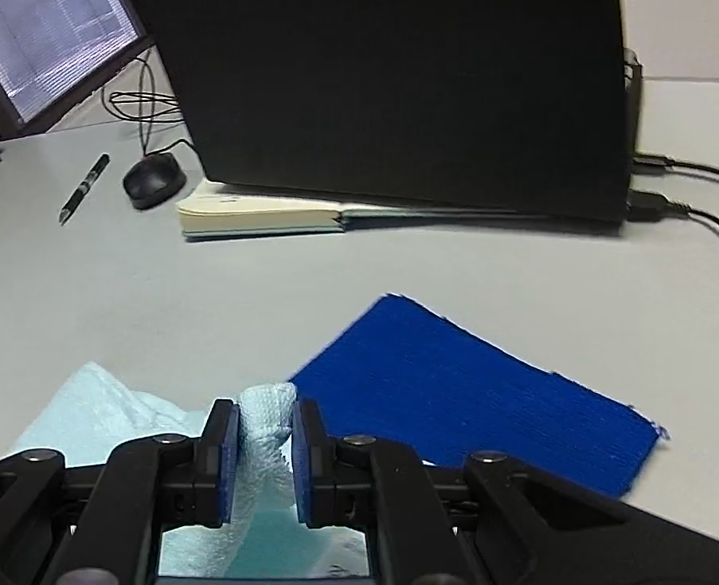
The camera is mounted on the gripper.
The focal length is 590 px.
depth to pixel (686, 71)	1413 millimetres
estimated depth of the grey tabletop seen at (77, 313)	438 millimetres
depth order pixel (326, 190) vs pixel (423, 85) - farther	pixel (326, 190)
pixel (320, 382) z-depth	282 millimetres
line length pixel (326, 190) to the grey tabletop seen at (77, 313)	222 millimetres
